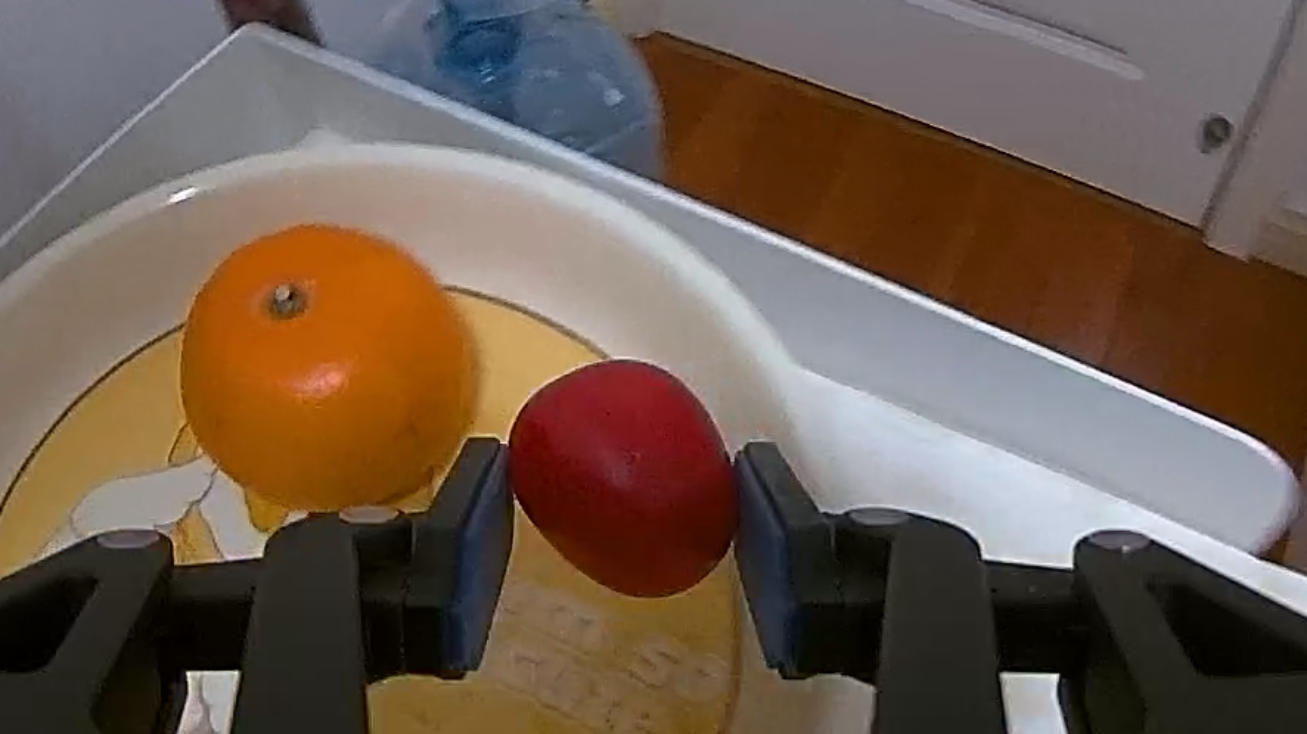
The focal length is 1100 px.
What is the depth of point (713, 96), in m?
1.432
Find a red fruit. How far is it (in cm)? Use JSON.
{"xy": [626, 478], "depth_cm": 13.1}
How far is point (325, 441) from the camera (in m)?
0.196
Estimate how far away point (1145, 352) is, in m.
1.129
